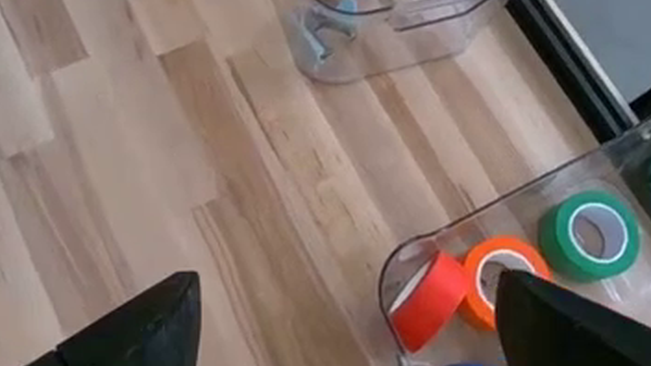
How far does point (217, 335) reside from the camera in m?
0.38

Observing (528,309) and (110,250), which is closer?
(528,309)

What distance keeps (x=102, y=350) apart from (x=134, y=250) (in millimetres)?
333

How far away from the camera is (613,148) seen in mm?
423

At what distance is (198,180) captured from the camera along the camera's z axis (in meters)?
0.41

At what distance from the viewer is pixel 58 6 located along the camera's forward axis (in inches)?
17.26

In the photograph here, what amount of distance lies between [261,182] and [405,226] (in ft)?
0.35

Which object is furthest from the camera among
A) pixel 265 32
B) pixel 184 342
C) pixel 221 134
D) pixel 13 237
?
pixel 265 32

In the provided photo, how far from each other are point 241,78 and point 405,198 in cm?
14.9

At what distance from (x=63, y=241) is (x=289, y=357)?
166mm

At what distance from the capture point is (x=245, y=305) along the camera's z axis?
0.39m

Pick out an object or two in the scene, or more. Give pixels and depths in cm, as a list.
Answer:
- tape rolls (587, 235): 42.2 cm

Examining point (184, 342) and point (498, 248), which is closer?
point (184, 342)

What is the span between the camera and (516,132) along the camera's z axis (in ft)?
1.53

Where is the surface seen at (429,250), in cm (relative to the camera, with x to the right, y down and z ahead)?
(6.3, 4.1, 36.8)

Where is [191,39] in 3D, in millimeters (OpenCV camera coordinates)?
(-101, -107, 447)

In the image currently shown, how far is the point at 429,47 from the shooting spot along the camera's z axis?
45.1 centimetres

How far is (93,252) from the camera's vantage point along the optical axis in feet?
1.26
